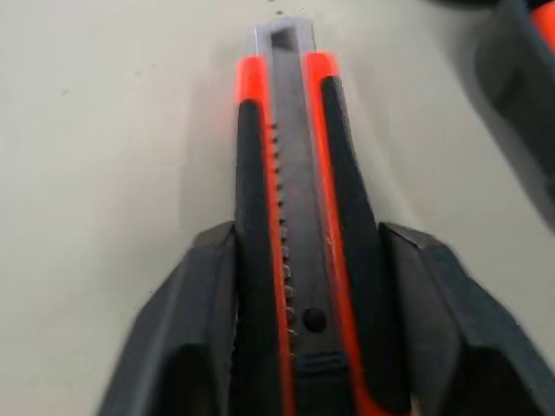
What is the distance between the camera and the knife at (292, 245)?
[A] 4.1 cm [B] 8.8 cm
[B] 8.8 cm

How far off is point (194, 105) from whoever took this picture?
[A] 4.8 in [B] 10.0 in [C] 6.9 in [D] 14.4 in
[A] 4.8 in

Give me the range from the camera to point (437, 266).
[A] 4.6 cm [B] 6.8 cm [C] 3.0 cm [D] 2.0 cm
[B] 6.8 cm

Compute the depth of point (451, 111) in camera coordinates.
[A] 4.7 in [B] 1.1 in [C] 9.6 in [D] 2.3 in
[A] 4.7 in

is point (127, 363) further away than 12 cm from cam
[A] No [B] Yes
[A] No

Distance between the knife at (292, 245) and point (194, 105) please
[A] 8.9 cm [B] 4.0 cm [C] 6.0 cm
[C] 6.0 cm

